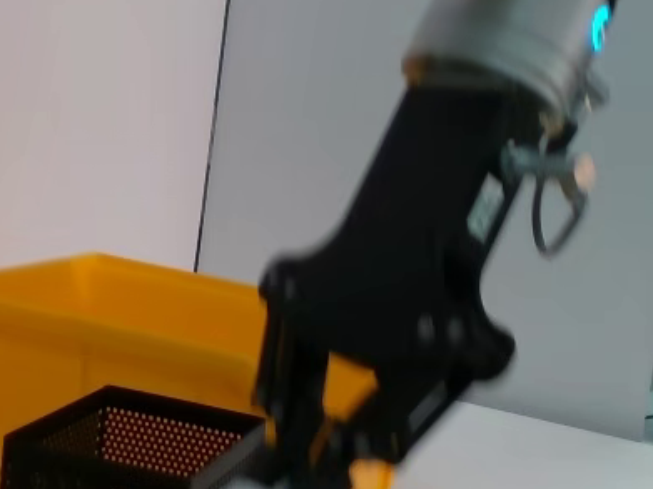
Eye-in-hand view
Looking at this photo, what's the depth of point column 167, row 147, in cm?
~84 cm
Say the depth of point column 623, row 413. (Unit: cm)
~82 cm
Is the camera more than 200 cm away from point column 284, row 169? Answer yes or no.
No
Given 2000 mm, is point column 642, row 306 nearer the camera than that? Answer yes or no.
Yes
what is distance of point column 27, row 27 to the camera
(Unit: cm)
~66 cm
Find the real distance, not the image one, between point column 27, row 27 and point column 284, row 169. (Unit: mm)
~285 mm
